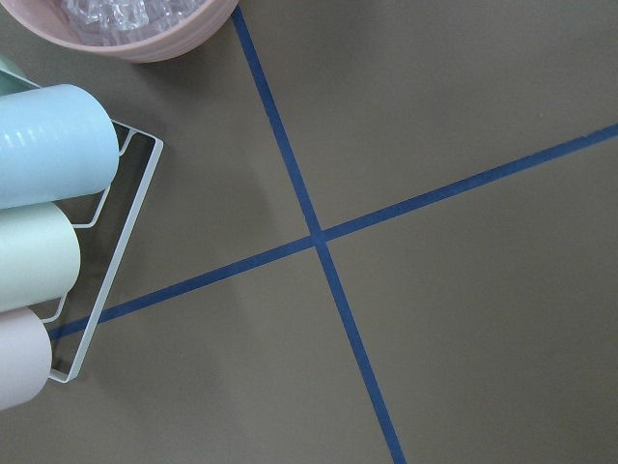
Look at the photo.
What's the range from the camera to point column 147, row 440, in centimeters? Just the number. 38.9
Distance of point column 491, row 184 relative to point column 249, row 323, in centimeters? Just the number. 23.3
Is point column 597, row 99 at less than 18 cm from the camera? No.
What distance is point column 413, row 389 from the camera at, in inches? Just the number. 14.7
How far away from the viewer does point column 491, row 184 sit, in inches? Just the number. 14.6
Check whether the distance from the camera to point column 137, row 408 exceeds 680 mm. No.
